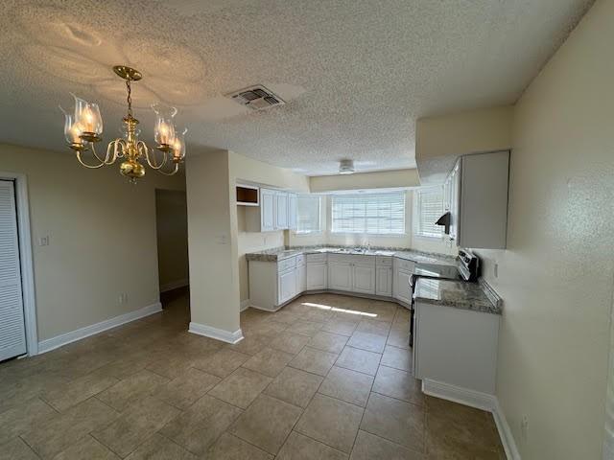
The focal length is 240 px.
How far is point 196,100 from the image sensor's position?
1.72m

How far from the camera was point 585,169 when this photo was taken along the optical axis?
990 mm

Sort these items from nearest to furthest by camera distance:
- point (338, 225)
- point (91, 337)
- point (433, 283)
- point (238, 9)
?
1. point (238, 9)
2. point (433, 283)
3. point (91, 337)
4. point (338, 225)

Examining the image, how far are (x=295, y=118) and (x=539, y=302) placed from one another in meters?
2.09

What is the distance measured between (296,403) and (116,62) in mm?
2709

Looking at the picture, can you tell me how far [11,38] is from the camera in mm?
1102

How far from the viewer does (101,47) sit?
117cm

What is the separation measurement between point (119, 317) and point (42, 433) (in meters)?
2.08

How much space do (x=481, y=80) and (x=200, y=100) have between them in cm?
186

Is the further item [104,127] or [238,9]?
[104,127]

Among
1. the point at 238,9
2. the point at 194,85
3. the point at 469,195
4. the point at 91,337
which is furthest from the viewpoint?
the point at 91,337

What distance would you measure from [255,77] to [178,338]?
3.29m

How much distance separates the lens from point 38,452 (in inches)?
65.4

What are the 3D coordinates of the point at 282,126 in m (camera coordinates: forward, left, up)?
(2.25, 0.23, 0.98)

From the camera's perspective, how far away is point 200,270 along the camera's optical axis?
11.0 feet

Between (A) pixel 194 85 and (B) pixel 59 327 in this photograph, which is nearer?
(A) pixel 194 85

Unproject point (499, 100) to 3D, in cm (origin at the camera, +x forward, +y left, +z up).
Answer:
(175, -140, 95)

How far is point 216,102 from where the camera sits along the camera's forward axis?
1760 mm

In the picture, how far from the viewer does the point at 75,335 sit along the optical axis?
3209 mm

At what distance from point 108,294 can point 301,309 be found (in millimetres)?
2969

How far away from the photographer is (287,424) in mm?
1887

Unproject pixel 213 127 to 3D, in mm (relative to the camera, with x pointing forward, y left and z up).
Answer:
(2262, 882, 964)

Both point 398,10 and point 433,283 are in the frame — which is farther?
point 433,283
